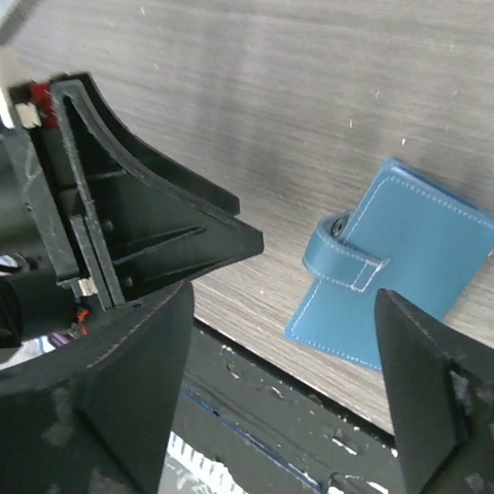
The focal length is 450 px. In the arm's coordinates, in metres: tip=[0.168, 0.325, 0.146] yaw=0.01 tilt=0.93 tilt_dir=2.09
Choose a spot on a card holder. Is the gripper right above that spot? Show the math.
Card holder: pixel (412, 246)
Spot straight below the gripper: (379, 267)
Gap right in the picture ~ 0.013 m
Gap up in the picture ~ 0.011 m
Picture right, in the arm's axes = (cos(yaw), sin(yaw)) = (cos(0.01), sin(0.01)) = (1.000, 0.010)
Picture up, in the arm's axes = (-sin(yaw), cos(yaw)) = (-0.010, 1.000)
Move = gap right * picture right + gap up * picture up = 0.013 * (1.000, 0.010) + 0.011 * (-0.010, 1.000) = (0.013, 0.011) m
Goal = tip + move = (0.168, 0.325) + (0.013, 0.011) = (0.181, 0.336) m
Distance to move = sqrt(0.013**2 + 0.011**2) = 0.017 m
Lined up (within 0.02 m)? 0.017 < 0.02, so yes
